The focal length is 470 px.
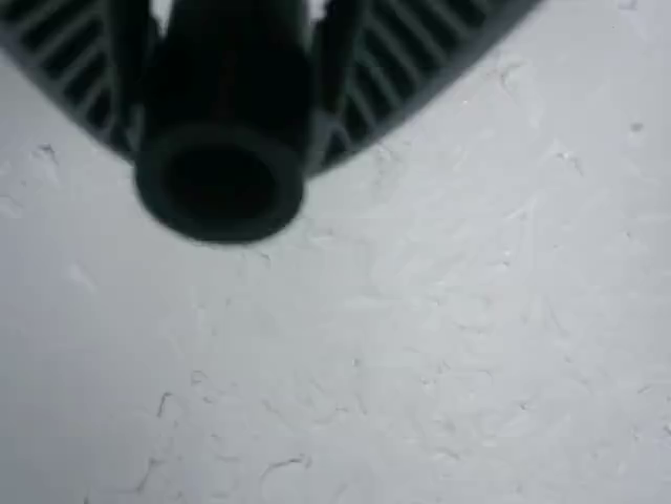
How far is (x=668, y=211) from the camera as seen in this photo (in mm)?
192

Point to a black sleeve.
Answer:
(220, 184)

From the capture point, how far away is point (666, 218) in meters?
0.192
